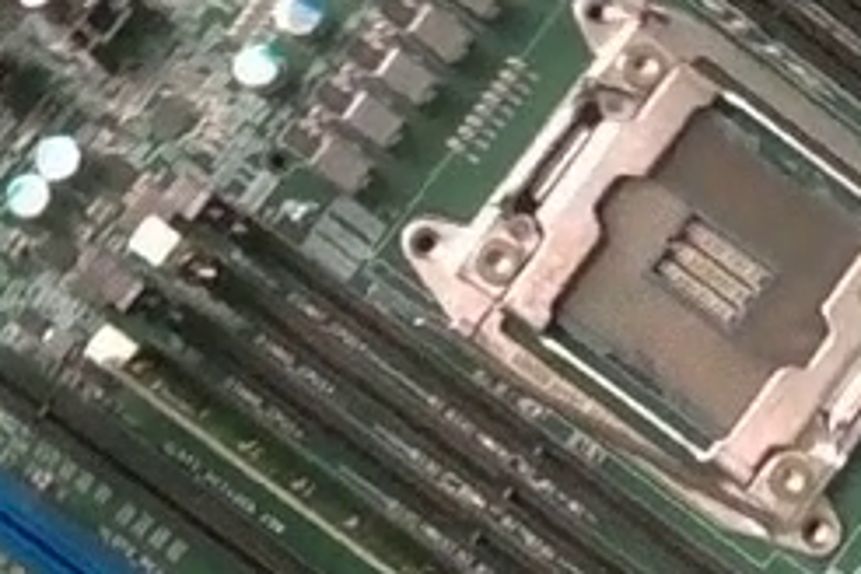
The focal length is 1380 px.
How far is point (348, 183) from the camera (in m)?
0.26
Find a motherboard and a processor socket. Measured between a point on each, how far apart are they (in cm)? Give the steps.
Motherboard: pixel (505, 187), depth ≈ 26.3 cm
Processor socket: pixel (701, 267), depth ≈ 26.7 cm
Gap in the image plane ≈ 4.1 cm
Depth gap = 26.7 − 26.3 = 0.4 cm
Total distance = √(gap in the image plane² + depth gap²) = √(4.1² + 0.4²) = 4.1 cm
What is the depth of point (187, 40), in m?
0.27
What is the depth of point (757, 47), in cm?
26.9
